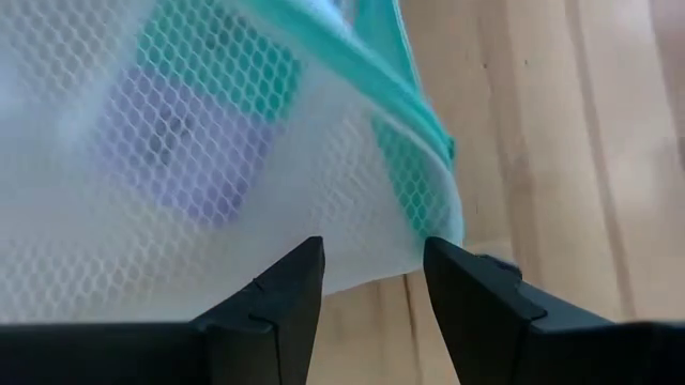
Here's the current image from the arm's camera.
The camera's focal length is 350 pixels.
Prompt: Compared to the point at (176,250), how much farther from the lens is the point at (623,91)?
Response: Approx. 3.7 cm

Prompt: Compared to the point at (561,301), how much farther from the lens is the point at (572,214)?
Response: Approx. 7.4 cm

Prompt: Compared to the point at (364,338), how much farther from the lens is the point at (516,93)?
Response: Approx. 2.1 cm

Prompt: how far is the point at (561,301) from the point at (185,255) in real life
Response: Approx. 10.6 cm

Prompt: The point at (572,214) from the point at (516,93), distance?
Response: Approx. 5.4 cm

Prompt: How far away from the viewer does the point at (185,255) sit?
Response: Approx. 11.4 cm

